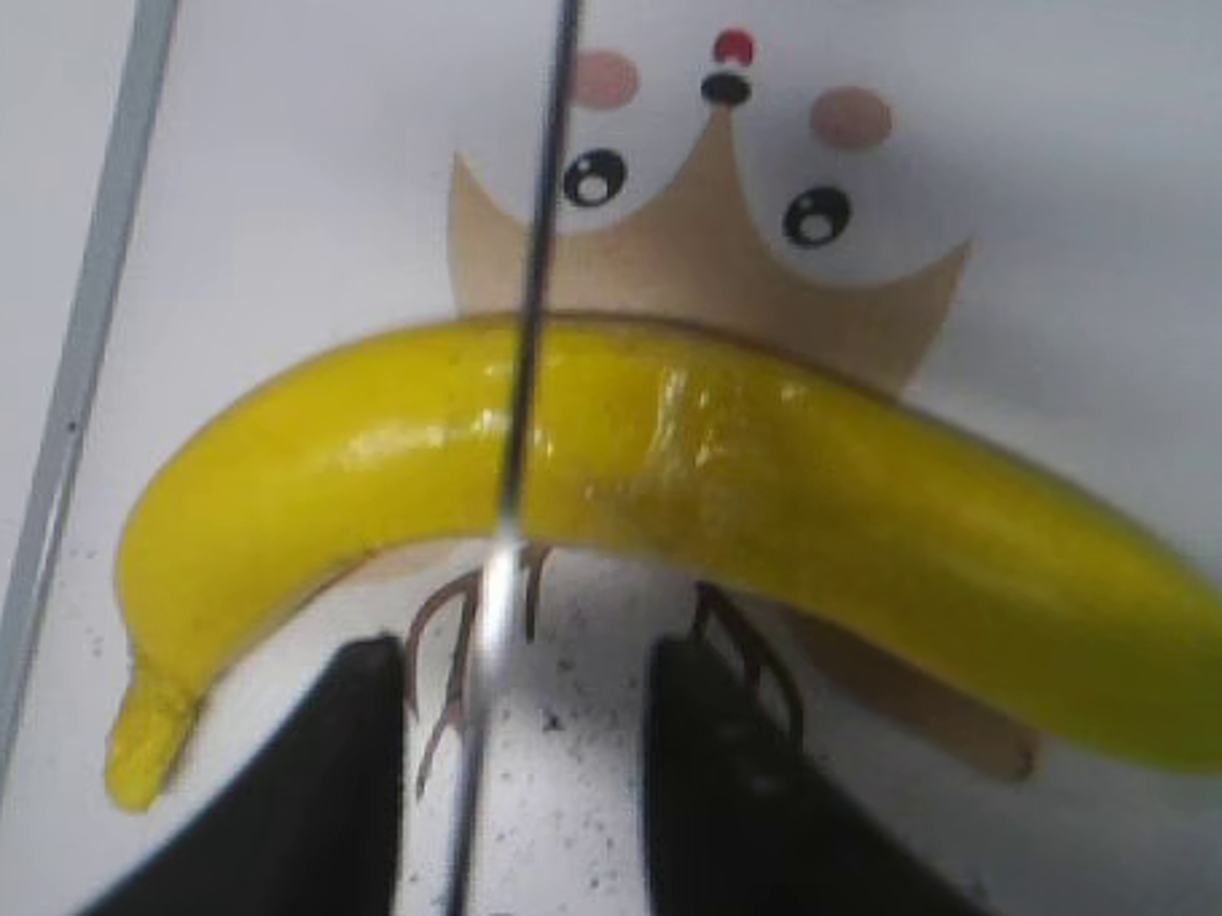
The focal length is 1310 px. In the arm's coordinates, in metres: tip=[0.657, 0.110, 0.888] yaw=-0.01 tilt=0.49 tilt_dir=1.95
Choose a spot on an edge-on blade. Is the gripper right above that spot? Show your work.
Edge-on blade: at (562, 108)
Spot straight below the gripper: (634, 641)
Error right in the picture ≈ -0.012 m
Error up in the picture ≈ 0.090 m
Picture right, in the arm's axes = (cos(yaw), sin(yaw)) = (cos(-0.01), sin(-0.01)) = (1.000, -0.010)
Picture up, in the arm's axes = (-sin(yaw), cos(yaw)) = (0.010, 1.000)
Move = error right * picture right + error up * picture up = -0.012 * (1.000, -0.010) + 0.090 * (0.010, 1.000) = (-0.011, 0.090) m
Goal = tip + move = (0.657, 0.110) + (-0.011, 0.090) = (0.646, 0.200) m
Length of the move = sqrt((-0.011)^2 + 0.090^2) = 0.091 m
Lined up (within 0.02 m)? 0.091 >= 0.02, so no
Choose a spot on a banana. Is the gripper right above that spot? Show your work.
Banana: at (707, 487)
Spot straight below the gripper: (634, 641)
Error right in the picture ≈ 0.014 m
Error up in the picture ≈ 0.025 m
Picture right, in the arm's axes = (cos(yaw), sin(yaw)) = (cos(-0.01), sin(-0.01)) = (1.000, -0.010)
Picture up, in the arm's axes = (-sin(yaw), cos(yaw)) = (0.010, 1.000)
Move = error right * picture right + error up * picture up = 0.014 * (1.000, -0.010) + 0.025 * (0.010, 1.000) = (0.014, 0.025) m
Goal = tip + move = (0.657, 0.110) + (0.014, 0.025) = (0.671, 0.135) m
Length of the move = sqrt(0.014^2 + 0.025^2) = 0.029 m
Lined up (within 0.02 m)? 0.029 >= 0.02, so no
